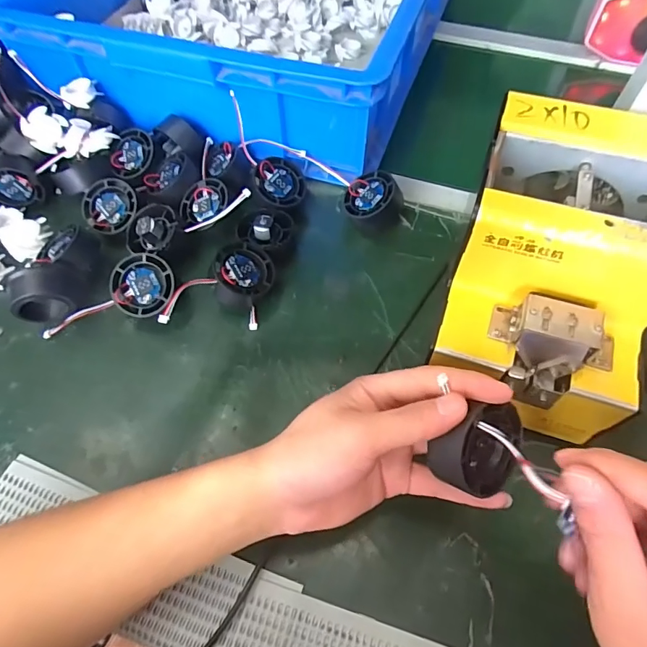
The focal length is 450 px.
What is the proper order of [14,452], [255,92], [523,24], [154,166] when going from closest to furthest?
[14,452] → [255,92] → [154,166] → [523,24]

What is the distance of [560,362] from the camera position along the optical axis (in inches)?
10.58

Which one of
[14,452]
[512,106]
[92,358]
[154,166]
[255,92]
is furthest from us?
[154,166]

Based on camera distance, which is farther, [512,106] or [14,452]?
[14,452]

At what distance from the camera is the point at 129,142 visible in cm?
46.6

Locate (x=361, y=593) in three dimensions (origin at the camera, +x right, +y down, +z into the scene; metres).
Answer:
(0.024, 0.171, 0.282)

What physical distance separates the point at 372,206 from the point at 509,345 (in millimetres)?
199

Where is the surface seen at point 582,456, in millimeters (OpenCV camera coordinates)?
(116, 59, 200)

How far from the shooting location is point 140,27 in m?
0.585

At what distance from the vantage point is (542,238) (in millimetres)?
250

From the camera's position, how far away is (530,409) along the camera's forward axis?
0.304 meters

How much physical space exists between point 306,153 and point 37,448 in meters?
0.353

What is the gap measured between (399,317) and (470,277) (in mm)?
92

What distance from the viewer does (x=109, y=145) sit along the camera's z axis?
1.498 ft

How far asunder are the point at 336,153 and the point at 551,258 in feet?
0.865

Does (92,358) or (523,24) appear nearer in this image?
(92,358)

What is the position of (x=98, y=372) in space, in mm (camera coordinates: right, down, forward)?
(-182, 40, 362)

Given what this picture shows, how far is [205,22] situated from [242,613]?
0.662 m

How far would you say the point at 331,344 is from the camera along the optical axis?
0.374 metres

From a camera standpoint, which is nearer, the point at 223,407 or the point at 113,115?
the point at 223,407

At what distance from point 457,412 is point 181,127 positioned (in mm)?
391

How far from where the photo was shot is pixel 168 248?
15.78 inches

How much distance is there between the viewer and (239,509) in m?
0.238
